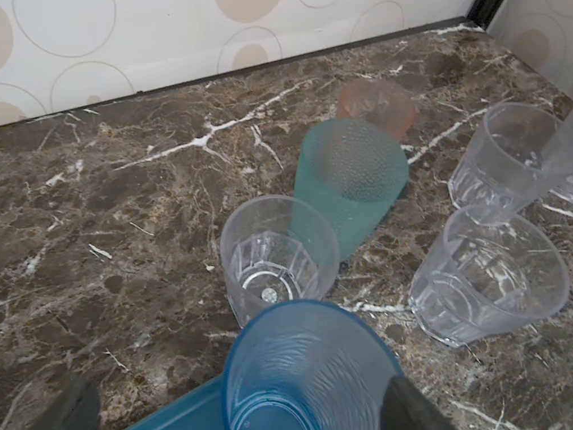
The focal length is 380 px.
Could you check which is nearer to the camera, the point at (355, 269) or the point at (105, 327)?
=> The point at (105, 327), by the look of it.
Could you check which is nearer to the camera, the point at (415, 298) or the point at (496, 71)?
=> The point at (415, 298), by the look of it.
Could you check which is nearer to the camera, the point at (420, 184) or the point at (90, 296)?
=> The point at (90, 296), by the look of it.
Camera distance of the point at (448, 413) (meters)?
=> 0.323 metres or so.
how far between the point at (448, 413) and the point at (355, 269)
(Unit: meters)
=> Approximately 0.123 metres.
